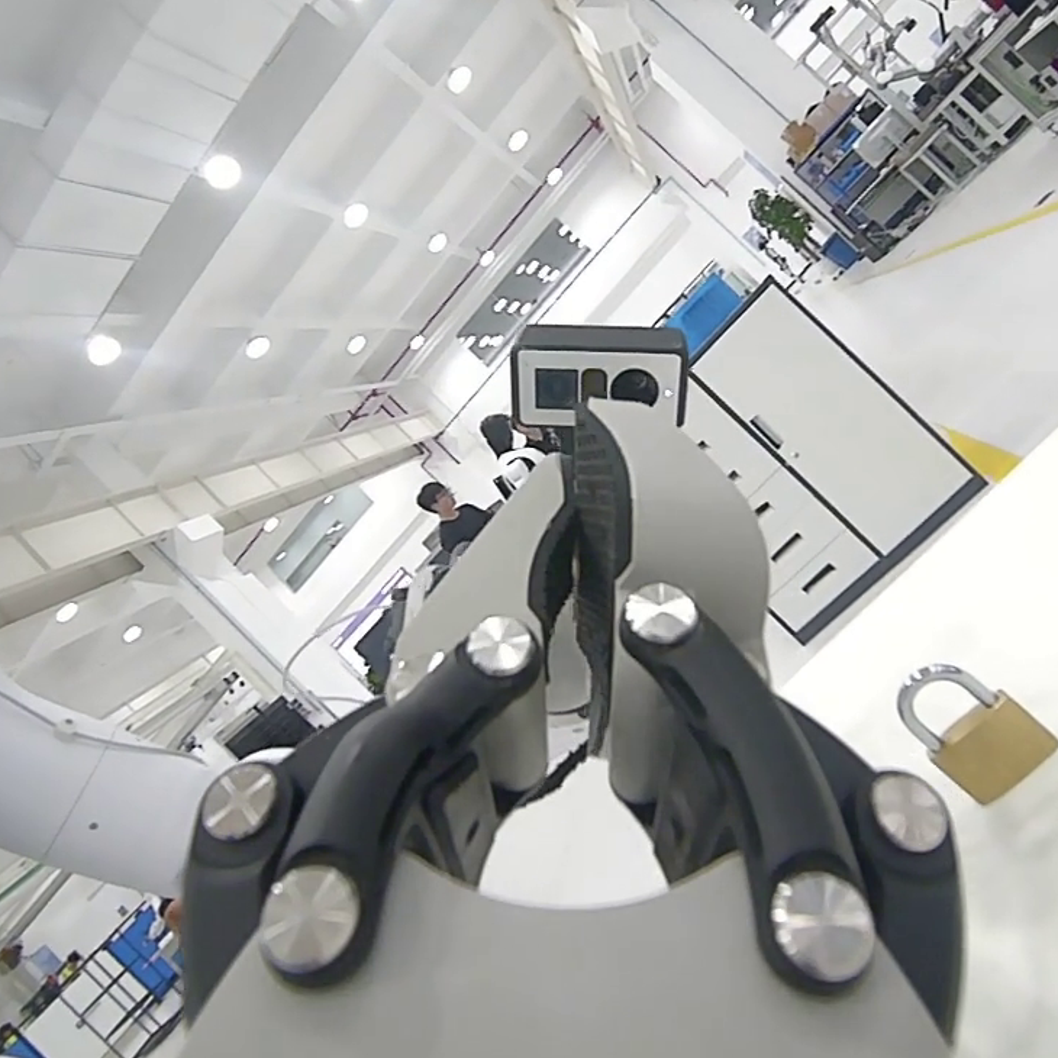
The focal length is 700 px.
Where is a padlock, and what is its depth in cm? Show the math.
Position in the image: (997, 741)
Edges: (936, 763), (1001, 693)
Size in the image = √((1001 - 936)² + (763 - 693)²) = 96 px
Physical size ≈ 4.2 cm
Distance from the camera = focal length · physical size / size in the image = 700 · 4.2 / 96 = 30.6 cm
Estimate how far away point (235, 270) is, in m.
4.348
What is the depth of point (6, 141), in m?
2.908
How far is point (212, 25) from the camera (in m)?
3.113
